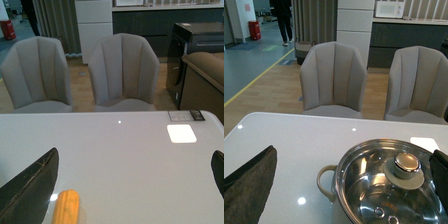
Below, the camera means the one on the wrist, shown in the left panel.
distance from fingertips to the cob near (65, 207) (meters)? 0.350 m.
